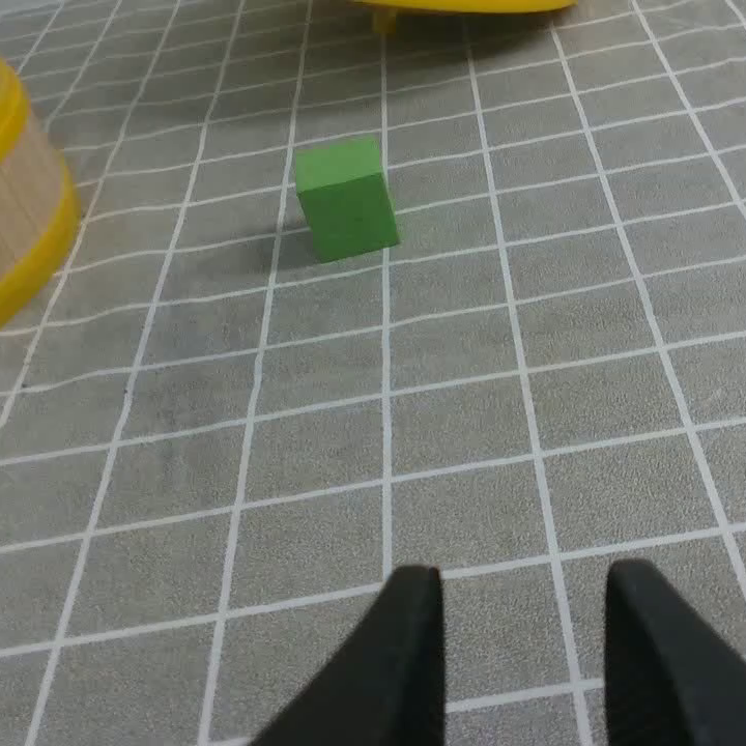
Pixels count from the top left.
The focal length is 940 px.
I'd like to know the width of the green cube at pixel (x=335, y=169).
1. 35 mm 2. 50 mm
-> 1. 35 mm
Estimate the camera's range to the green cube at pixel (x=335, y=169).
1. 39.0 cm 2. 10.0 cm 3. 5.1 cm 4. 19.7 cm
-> 1. 39.0 cm
